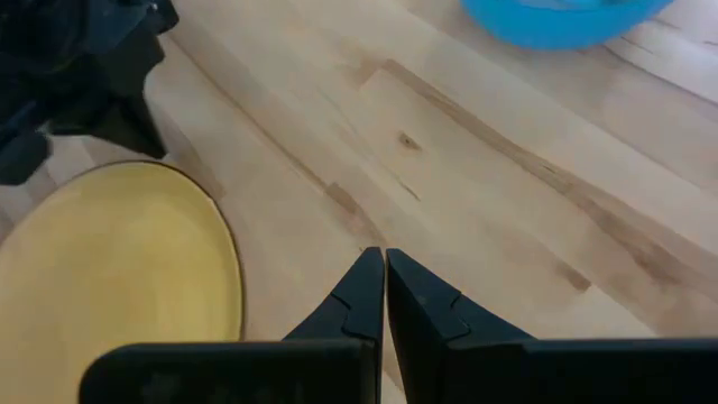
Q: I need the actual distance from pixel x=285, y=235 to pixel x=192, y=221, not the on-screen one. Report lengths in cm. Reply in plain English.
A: Measured point to point, pixel x=285, y=235 and pixel x=192, y=221 are 7.7 centimetres apart.
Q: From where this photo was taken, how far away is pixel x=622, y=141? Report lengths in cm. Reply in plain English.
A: The camera is separated from pixel x=622, y=141 by 25.3 centimetres.
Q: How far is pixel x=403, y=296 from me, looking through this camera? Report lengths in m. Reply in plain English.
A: From the lens, pixel x=403, y=296 is about 0.085 metres away.
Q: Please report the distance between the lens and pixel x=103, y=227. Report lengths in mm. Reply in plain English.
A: The z-distance from the camera to pixel x=103, y=227 is 292 millimetres.
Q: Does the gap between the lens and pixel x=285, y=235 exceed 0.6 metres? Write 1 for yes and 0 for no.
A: 0
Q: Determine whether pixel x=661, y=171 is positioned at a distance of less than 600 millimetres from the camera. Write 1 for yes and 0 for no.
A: 1
